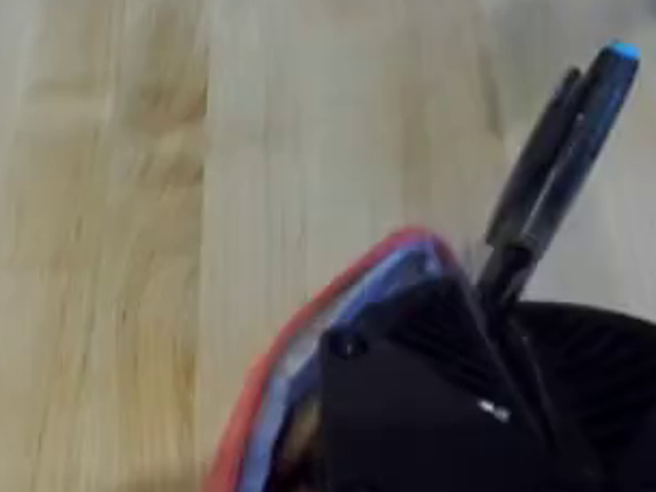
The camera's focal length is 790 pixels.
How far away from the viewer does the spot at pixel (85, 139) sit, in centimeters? roughly 37.6cm
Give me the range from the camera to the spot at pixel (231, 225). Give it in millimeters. roughly 351mm
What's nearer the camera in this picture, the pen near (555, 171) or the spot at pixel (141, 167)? the pen near (555, 171)
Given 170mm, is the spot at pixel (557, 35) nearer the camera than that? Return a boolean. false
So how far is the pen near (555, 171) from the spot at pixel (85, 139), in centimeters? roughly 25.7cm
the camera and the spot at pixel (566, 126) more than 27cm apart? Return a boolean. false
